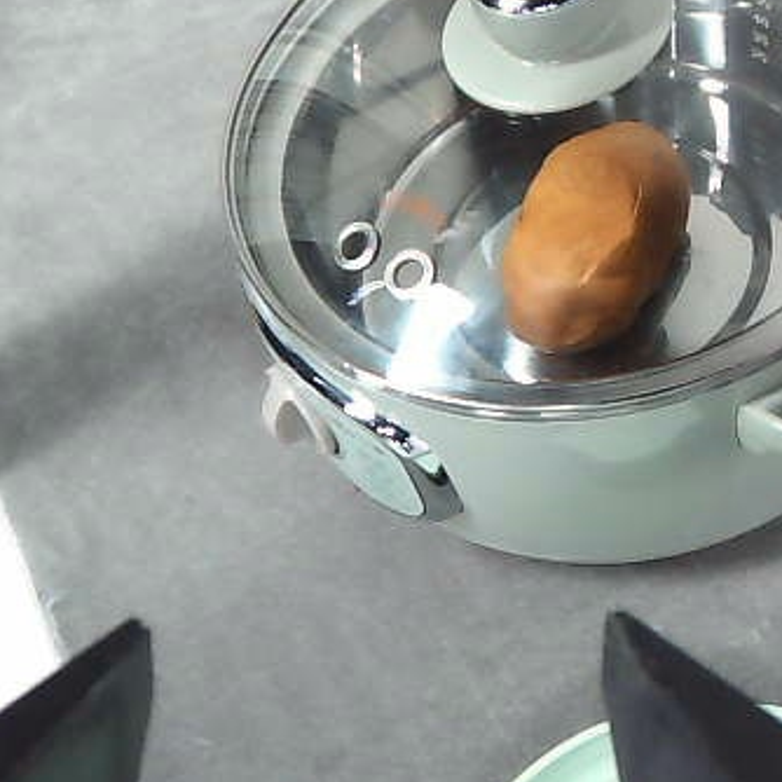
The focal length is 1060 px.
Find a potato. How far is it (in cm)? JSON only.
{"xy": [600, 230], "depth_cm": 36.4}
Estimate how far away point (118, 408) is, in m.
0.515
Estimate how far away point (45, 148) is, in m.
0.622
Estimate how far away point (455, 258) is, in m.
0.456
